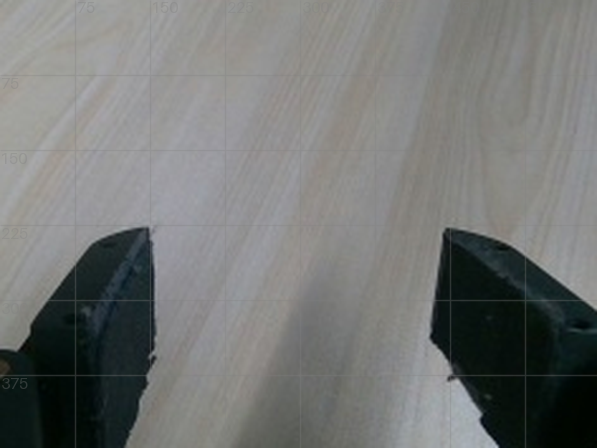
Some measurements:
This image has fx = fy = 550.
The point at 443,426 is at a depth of 6 inches.
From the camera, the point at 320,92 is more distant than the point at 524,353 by 5 inches.
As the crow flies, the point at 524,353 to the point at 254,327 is 4 inches.
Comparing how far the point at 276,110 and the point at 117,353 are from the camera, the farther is the point at 276,110.
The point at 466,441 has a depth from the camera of 6 inches.
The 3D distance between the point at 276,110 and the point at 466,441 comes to 5 inches.
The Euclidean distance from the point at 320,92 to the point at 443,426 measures 5 inches.
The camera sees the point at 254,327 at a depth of 6 inches.
